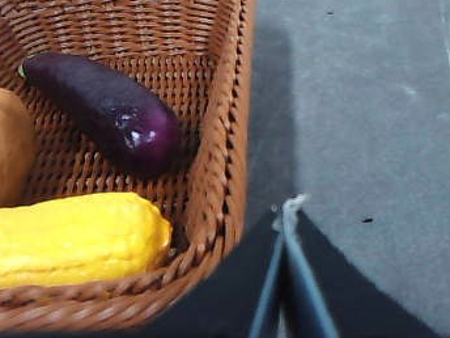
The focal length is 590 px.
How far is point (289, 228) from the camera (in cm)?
11.5
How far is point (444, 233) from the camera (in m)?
0.280
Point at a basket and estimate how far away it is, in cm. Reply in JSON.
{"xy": [174, 26], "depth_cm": 42.1}
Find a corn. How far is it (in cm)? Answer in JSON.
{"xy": [96, 236], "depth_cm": 22.4}
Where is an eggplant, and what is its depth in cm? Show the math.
Position in the image: (134, 129)
Endpoints: (81, 129), (131, 77)
Size in pixels = √((131 − 81)² + (129 − 77)²) = 72 px
Physical size ≈ 3.8 cm
Depth = focal length × physical size ÷ size in pixels = 590 × 3.8 ÷ 72 = 31.1 cm
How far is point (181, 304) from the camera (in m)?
0.086
